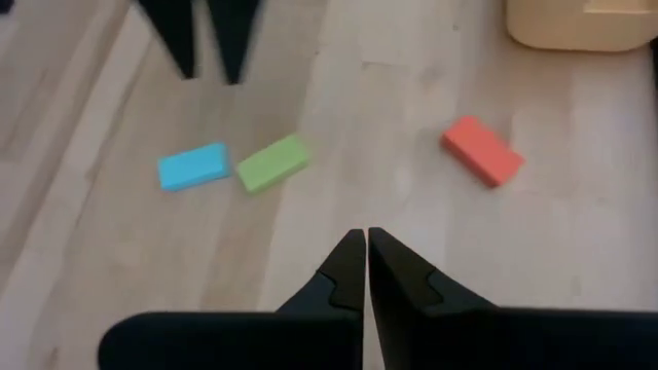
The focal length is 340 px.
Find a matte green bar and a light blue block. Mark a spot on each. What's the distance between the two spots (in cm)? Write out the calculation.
Matte green bar: at (282, 158), depth ≈ 29.1 cm
Light blue block: at (197, 165), depth ≈ 29.7 cm
Difference across the image ≈ 7.6 cm
Depth difference = 29.7 - 29.1 = 0.6 cm
Straight-line distance = √(difference across the image² + depth difference²) = √(7.6² + 0.6²) = 7.6 cm
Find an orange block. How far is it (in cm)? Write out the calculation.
Location: (474, 144)
Opposite edges: (453, 125), (511, 177)
Size in pixels = √((511 - 453)² + (177 - 125)²) = 78 px
Real size ≈ 6.1 cm
Depth = focal length × real size / size in pixels = 340 × 6.1 / 78 = 26.6 cm
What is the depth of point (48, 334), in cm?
27.8
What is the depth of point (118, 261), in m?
0.292
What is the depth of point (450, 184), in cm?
28.0
